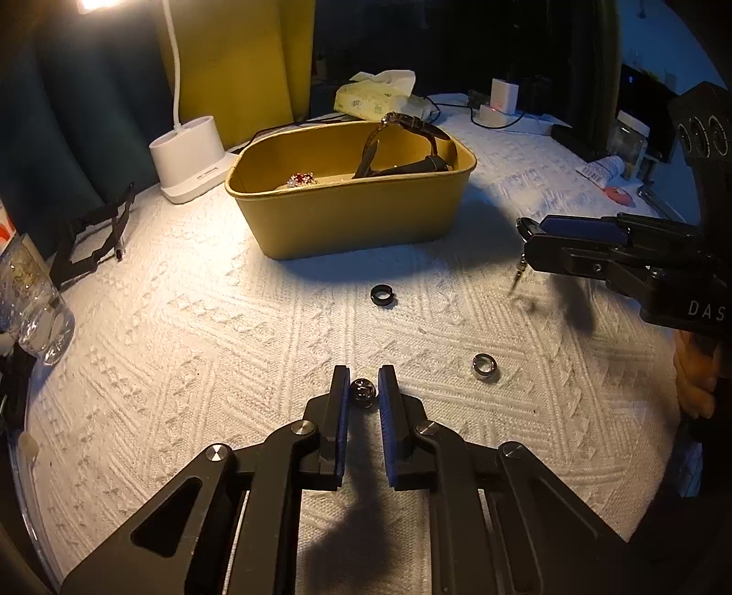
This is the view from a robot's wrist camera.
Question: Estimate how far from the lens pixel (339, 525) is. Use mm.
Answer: Approx. 87 millimetres

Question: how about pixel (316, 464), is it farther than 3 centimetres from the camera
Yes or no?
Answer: Yes

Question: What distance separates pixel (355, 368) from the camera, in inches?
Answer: Approx. 5.3 inches

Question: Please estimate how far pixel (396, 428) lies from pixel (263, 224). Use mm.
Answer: Approx. 134 millimetres

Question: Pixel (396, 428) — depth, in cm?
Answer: Approx. 7.8 centimetres

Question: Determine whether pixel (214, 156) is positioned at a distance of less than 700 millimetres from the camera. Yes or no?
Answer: Yes

